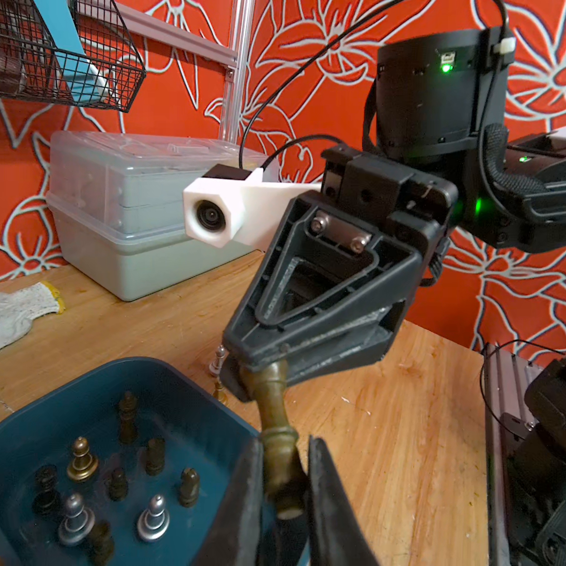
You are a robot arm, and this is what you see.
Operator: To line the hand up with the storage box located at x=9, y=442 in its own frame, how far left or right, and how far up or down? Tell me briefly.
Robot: It's 8.6 in left and 5.5 in down.
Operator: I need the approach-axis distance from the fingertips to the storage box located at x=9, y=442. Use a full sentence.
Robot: In the pointing direction, the distance still to close between the jaws and the storage box located at x=9, y=442 is 4.2 in.
